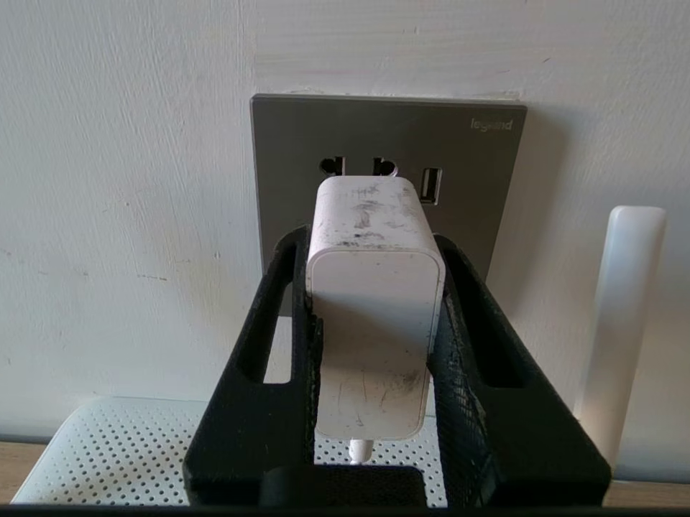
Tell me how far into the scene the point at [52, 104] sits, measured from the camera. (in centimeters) 16.3 centimeters
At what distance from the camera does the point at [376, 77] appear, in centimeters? 15.6 centimeters
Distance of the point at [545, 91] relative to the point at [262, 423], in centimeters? 14.1 centimeters
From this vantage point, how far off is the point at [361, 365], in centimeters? 10.8 centimeters
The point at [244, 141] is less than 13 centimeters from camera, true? Nope
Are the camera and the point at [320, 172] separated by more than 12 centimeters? Yep
